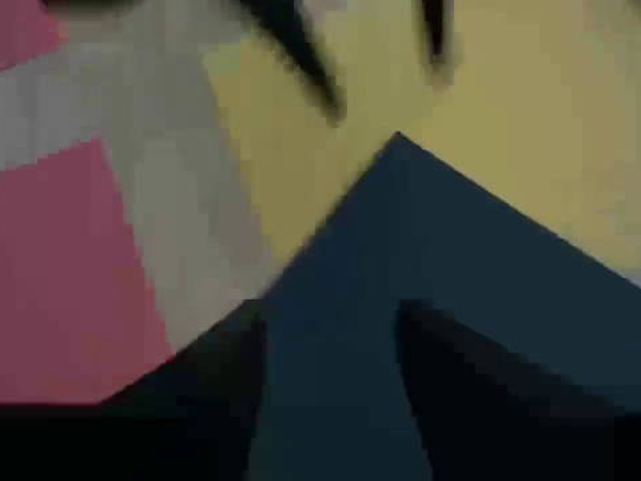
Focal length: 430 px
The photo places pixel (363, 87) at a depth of 0.28 m.
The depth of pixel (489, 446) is 0.07 m.
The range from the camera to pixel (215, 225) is 0.24 m.
